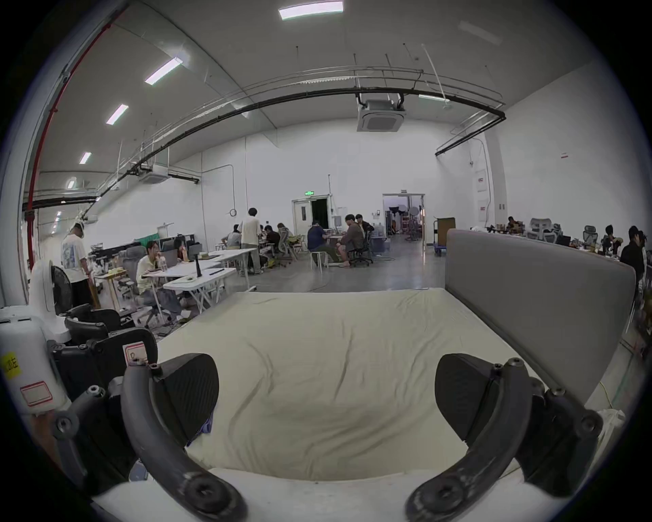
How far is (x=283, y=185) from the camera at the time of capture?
7132 millimetres

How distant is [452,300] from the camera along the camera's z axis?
1.212 metres

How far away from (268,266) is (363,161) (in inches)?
203.94

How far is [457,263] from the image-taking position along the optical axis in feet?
4.022

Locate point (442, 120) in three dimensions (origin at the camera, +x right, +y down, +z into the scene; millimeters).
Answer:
(4717, -5695, 5479)

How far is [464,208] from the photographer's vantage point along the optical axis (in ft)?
21.184

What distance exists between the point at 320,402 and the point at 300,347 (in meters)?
0.364

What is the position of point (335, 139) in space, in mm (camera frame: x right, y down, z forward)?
(378, -4724, 6534)

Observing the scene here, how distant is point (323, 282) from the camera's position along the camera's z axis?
3.602m

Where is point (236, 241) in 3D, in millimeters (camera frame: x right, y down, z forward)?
(-2360, -518, 4719)

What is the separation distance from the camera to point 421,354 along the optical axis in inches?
29.05

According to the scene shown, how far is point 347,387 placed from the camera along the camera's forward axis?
2.039 ft

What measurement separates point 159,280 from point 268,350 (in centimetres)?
218.5

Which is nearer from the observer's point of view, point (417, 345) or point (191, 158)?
point (417, 345)

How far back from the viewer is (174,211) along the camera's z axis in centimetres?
784.0

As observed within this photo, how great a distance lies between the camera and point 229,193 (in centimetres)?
740.2

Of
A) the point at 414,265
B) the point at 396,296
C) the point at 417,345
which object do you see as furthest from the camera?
the point at 414,265

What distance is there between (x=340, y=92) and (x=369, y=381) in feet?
13.883

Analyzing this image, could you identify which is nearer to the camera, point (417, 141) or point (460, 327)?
point (460, 327)

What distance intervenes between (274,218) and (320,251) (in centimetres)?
381.5

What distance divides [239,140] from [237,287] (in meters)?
6.959

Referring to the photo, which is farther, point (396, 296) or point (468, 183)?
point (468, 183)

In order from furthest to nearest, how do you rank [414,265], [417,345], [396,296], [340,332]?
1. [414,265]
2. [396,296]
3. [340,332]
4. [417,345]
